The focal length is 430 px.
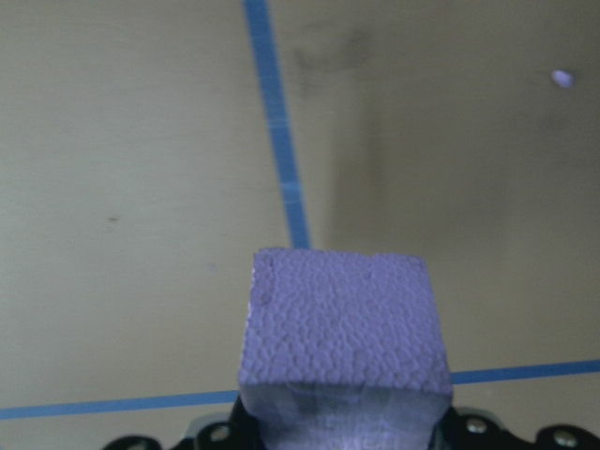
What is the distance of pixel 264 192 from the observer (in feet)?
0.696

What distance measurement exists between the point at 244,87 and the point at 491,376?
0.716 feet

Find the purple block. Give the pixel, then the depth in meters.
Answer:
(342, 332), 0.122 meters

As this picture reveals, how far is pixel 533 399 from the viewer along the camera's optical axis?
270 millimetres

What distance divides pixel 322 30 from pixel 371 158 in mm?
60

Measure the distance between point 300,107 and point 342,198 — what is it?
0.048 meters

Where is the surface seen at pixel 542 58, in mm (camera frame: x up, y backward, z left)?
(69, -180, -99)

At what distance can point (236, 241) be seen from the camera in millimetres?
225

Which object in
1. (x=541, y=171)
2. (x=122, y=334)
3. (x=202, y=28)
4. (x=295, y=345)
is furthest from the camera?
(x=122, y=334)

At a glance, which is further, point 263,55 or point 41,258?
point 41,258

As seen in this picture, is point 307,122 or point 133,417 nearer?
point 307,122

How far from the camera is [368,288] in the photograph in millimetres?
135

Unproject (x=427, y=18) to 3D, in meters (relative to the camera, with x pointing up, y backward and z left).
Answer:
(0.083, -0.175, -0.050)

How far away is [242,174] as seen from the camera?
0.684 ft

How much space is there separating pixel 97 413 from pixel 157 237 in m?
0.149

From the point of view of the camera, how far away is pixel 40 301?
0.814 feet

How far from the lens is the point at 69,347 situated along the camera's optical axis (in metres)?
0.263

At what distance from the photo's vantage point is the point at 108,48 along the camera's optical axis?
0.604 ft
